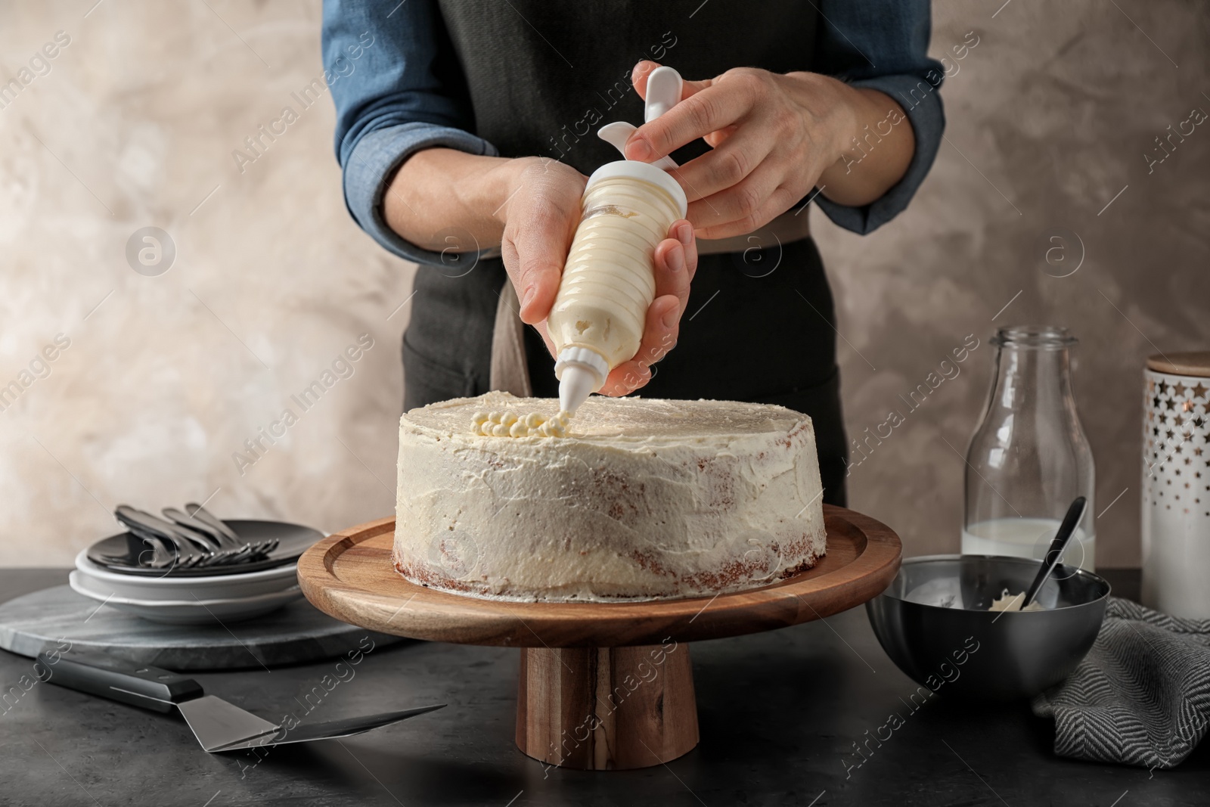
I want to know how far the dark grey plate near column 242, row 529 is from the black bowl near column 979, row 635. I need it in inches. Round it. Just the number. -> 21
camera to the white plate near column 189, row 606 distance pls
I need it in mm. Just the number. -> 1109
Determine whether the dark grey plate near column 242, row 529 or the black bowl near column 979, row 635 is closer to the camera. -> black bowl
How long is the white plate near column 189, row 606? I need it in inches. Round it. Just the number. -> 6
